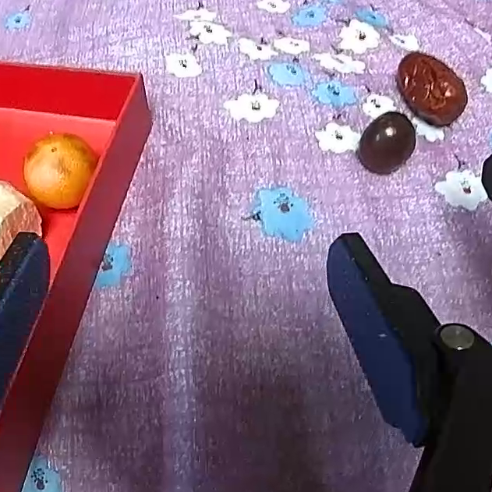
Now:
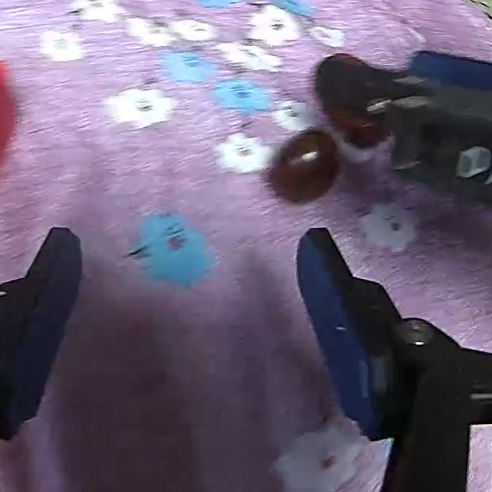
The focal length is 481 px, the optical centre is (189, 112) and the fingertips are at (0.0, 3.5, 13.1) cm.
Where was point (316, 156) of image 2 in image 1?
[395, 134]
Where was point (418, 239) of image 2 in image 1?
[487, 201]
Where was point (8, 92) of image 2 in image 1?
[145, 98]
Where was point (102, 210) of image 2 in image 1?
[225, 186]
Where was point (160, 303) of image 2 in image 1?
[272, 254]
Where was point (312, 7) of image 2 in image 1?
[390, 19]
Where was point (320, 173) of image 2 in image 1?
[401, 149]
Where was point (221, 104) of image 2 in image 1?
[317, 101]
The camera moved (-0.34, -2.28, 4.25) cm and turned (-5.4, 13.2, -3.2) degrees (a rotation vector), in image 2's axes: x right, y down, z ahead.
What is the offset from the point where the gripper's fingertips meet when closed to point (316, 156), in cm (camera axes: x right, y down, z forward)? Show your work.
Same point in image 1: (395, 134)
Lens distortion: large, but it mostly cancels out here
Corrected for the turn = (395, 134) rotated by (5.4, -13.2, 3.2) degrees = (273, 96)
Shift in y = 96 - 156 = -60 px
Pixels from centre = 96 - 112 = -16 px
Depth = (focal length * move down - pixels from centre * move ahead) / shift = (481 * (-2.28) - (-16) * 4.25) / (-60) = (-1096.68 - (-68)) / (-60) = -1028.68 / (-60) = 17.1 cm
Right of the camera ≈ 4.7 cm
Down from the camera ≈ 1.6 cm
From the fingertips = (right, down, depth) - fingertips = (4.7, 1.6, 17.1) - (0.0, 3.5, 13.1) = (4.7, -1.9, 4.0) cm
Between the fingers? no
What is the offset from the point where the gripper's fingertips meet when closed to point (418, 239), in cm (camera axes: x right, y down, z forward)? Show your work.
Same point in image 1: (487, 201)
Lens distortion: large, but it mostly cancels out here
Corrected for the turn = (487, 201) rotated by (5.4, -13.2, 3.2) degrees = (345, 160)
Shift in y = 160 - 239 = -79 px
Pixels from centre = 160 - 112 = 48 px
Depth = (focal length * move down - pixels from centre * move ahead) / shift = (481 * (-2.28) - 48 * 4.25) / (-79) = (-1096.68 - 204) / (-79) = -1300.68 / (-79) = 16.5 cm
Right of the camera ≈ 8.8 cm
Down from the camera ≈ 4.9 cm
From the fingertips = (right, down, depth) - fingertips = (8.8, 4.9, 16.5) - (0.0, 3.5, 13.1) = (8.8, 1.4, 3.4) cm
Between the fingers? no
